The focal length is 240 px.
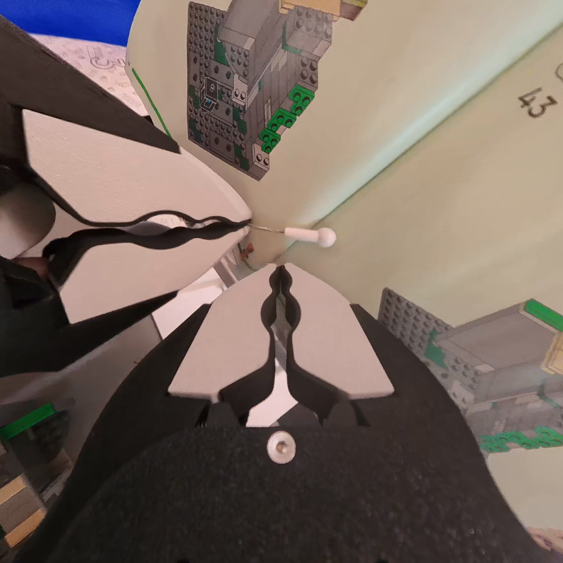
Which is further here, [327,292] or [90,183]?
[327,292]

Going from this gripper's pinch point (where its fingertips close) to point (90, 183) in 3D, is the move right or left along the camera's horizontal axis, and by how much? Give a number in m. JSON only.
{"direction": "left", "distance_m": 0.057}

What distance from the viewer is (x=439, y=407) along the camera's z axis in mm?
60

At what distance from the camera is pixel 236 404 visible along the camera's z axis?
6.8 centimetres

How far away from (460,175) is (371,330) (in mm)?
73

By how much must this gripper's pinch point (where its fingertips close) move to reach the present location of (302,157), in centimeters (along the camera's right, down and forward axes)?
(1.0, -5.0, -3.2)

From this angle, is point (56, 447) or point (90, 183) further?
point (56, 447)

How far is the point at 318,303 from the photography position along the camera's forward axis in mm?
97

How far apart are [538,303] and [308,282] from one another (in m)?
0.093

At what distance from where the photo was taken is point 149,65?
6.14 inches

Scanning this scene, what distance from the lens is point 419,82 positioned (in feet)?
0.284

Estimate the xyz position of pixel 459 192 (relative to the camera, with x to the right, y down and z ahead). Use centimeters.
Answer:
(7.2, -3.6, 9.6)

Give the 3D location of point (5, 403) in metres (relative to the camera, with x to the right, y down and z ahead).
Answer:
(-0.241, 0.106, 0.206)

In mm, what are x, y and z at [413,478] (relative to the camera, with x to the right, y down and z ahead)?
(25, 38, 45)

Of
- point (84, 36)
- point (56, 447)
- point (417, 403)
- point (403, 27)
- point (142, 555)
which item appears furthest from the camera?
point (84, 36)

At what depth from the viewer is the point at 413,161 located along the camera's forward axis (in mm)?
100

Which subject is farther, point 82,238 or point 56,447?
point 56,447

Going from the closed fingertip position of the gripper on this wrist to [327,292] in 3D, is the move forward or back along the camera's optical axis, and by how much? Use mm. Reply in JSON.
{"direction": "back", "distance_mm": 42}

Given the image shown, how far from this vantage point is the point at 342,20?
0.092m

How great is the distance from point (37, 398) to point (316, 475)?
0.293 metres

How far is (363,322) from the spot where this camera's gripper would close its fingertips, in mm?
69

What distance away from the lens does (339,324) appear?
8.6cm

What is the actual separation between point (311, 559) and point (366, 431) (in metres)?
0.023

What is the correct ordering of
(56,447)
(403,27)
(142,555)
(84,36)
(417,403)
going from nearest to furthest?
(142,555) → (417,403) → (403,27) → (56,447) → (84,36)

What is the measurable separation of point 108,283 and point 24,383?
23.4 cm

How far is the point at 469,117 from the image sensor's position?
0.089m

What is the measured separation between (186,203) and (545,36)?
133mm
